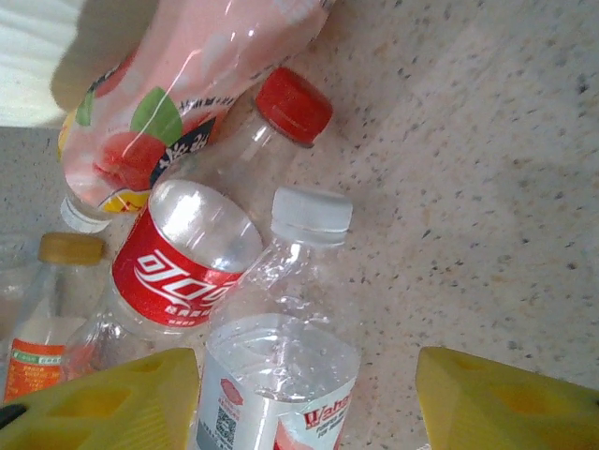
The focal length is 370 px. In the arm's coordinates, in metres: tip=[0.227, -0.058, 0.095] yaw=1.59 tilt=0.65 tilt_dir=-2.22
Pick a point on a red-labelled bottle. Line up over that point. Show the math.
Red-labelled bottle: pixel (188, 263)
Going straight down, the gripper lands at: (403, 291)
Error right in the picture: about -0.077 m
Error up in the picture: about 0.015 m
Picture right, in the arm's axes = (cos(yaw), sin(yaw)) = (cos(1.59), sin(1.59)) = (-0.019, 1.000)
Picture up, in the arm's axes = (-sin(yaw), cos(yaw)) = (-1.000, -0.019)
Move = error right * picture right + error up * picture up = -0.077 * (-0.019, 1.000) + 0.015 * (-1.000, -0.019) = (-0.014, -0.077) m
Target = tip + move = (0.227, -0.058) + (-0.014, -0.077) = (0.213, -0.135) m
Length of the move = sqrt((-0.014)^2 + (-0.077)^2) = 0.078 m
Lined up already (within 0.02 m)? 0.078 >= 0.02, so no
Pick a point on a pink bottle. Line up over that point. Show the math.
Pink bottle: pixel (188, 84)
Going straight down, the gripper lands at: (403, 291)
Error right in the picture: about -0.076 m
Error up in the picture: about 0.091 m
Picture right, in the arm's axes = (cos(yaw), sin(yaw)) = (cos(1.59), sin(1.59)) = (-0.019, 1.000)
Picture up, in the arm's axes = (-sin(yaw), cos(yaw)) = (-1.000, -0.019)
Move = error right * picture right + error up * picture up = -0.076 * (-0.019, 1.000) + 0.091 * (-1.000, -0.019) = (-0.090, -0.078) m
Target = tip + move = (0.227, -0.058) + (-0.090, -0.078) = (0.137, -0.136) m
Length of the move = sqrt((-0.090)^2 + (-0.078)^2) = 0.119 m
Lined up already (within 0.02 m)? 0.119 >= 0.02, so no
